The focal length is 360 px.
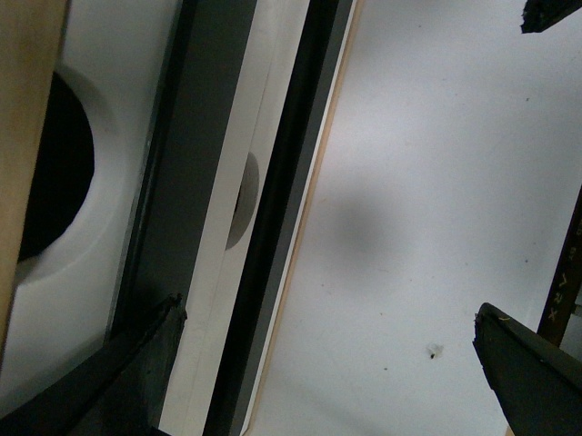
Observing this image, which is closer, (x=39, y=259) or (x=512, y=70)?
(x=39, y=259)

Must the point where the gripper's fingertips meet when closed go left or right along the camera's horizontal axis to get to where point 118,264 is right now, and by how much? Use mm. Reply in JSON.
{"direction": "left", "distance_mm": 49}

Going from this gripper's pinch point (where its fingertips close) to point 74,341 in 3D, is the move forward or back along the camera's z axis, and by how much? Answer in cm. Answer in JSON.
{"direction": "back", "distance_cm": 2.3}

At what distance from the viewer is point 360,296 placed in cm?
24.6

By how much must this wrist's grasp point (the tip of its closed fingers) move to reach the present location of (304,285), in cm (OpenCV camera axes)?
(0.1, 2.3, 15.6)

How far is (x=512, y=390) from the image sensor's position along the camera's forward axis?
0.085 m

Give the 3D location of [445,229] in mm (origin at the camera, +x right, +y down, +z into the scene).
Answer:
(97, 4, 229)

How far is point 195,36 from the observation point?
0.272 ft

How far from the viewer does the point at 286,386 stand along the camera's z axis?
263 millimetres

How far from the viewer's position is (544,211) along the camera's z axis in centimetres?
21.2

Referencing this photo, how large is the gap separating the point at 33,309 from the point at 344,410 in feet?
0.760

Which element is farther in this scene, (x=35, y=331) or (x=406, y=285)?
(x=406, y=285)

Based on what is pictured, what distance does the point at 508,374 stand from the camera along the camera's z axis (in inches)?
3.41

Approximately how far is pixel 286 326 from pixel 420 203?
126 mm

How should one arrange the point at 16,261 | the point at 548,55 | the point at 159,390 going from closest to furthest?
1. the point at 16,261
2. the point at 159,390
3. the point at 548,55

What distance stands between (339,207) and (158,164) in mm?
178

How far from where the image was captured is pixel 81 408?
0.202 feet

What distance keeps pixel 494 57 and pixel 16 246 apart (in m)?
0.253

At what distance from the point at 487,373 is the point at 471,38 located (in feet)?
0.679

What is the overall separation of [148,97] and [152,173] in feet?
0.054

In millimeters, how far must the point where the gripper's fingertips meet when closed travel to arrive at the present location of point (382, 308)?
154

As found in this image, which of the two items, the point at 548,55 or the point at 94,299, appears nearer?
the point at 94,299

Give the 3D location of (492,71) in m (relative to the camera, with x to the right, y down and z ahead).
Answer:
(0.122, -0.092, 0.218)

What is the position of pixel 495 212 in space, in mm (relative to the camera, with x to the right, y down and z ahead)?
(125, -7, 220)

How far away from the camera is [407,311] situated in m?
0.237

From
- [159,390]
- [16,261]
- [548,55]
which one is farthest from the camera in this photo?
[548,55]

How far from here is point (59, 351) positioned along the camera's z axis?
0.250 ft
